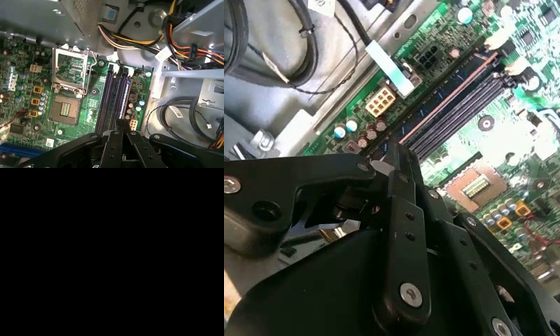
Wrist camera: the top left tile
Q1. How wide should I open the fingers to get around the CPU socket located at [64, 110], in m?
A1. About 0.041 meters

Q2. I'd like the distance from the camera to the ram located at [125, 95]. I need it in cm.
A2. About 20.1 centimeters

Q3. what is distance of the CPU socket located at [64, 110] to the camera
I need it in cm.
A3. About 21.0 centimeters

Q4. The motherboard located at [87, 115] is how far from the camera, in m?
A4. About 0.209 meters

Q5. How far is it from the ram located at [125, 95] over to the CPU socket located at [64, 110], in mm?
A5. About 96 millimeters

